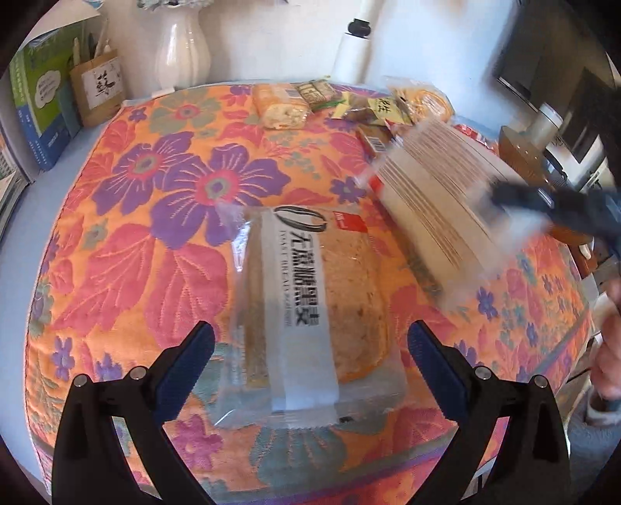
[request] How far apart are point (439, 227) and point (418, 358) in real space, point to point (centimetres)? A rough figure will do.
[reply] 9
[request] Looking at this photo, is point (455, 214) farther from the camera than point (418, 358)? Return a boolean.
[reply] true
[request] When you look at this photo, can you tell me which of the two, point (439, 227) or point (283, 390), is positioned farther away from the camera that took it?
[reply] point (439, 227)
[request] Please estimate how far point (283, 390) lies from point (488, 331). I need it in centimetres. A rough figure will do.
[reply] 16
